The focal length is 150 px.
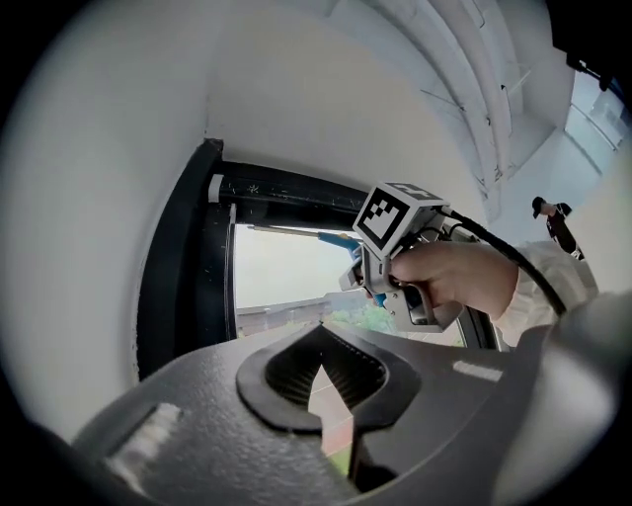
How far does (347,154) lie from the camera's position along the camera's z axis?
1.037ft

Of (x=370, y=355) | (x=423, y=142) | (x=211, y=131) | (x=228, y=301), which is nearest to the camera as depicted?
(x=370, y=355)

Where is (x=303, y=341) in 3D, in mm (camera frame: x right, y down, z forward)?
(-10, 55, 82)

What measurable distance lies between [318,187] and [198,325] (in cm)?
33.4

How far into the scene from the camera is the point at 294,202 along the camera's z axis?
0.743 feet

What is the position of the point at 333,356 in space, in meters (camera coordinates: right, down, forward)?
(0.009, 0.070, 0.086)

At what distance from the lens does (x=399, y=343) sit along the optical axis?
67 millimetres

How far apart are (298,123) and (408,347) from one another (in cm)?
34.7

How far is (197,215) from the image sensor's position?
0.143 m

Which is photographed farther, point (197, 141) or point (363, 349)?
point (197, 141)

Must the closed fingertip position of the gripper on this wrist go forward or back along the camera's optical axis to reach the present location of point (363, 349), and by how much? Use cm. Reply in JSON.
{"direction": "back", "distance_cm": 4.3}

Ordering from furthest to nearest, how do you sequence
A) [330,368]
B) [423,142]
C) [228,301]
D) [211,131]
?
1. [423,142]
2. [211,131]
3. [228,301]
4. [330,368]

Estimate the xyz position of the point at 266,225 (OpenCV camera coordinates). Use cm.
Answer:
(-8.4, -3.8, 22.2)

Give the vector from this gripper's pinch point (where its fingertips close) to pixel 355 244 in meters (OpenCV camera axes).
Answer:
(0.057, -0.064, 0.153)

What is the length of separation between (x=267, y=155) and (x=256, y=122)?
73 millimetres

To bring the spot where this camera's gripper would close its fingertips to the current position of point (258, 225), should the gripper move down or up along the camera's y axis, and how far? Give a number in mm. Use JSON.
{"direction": "up", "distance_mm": 91}

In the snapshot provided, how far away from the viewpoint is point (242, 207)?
19.5 cm

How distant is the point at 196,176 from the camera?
0.152m

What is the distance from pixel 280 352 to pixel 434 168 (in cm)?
62.9

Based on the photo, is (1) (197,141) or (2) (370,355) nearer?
(2) (370,355)

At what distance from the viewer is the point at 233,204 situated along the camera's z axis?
0.186 m

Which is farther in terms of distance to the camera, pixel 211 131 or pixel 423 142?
pixel 423 142

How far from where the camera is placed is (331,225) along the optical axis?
0.909 feet

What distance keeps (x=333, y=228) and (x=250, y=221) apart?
0.148 meters

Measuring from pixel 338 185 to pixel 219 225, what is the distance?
0.315 m

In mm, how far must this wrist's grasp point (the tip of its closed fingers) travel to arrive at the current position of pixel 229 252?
137

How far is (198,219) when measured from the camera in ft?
0.477
